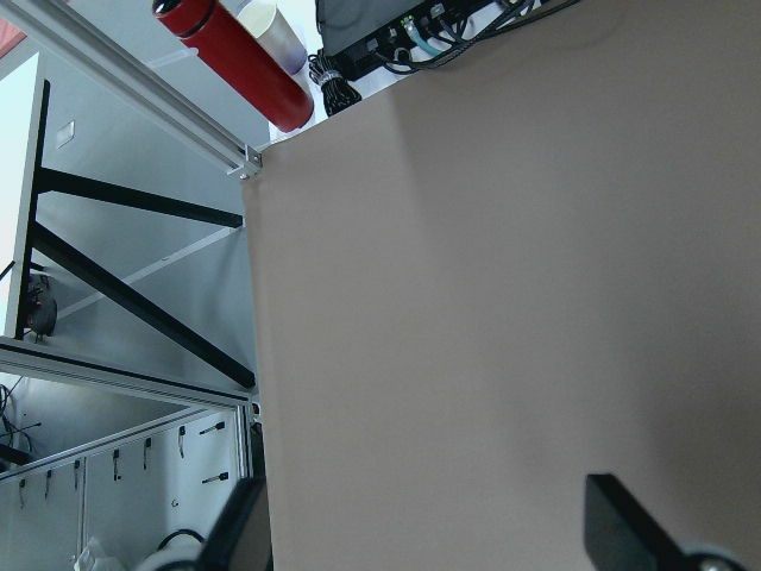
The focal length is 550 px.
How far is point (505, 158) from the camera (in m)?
0.53
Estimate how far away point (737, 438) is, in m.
0.37
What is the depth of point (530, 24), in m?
0.55
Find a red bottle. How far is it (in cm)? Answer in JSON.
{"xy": [205, 26], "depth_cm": 59.0}
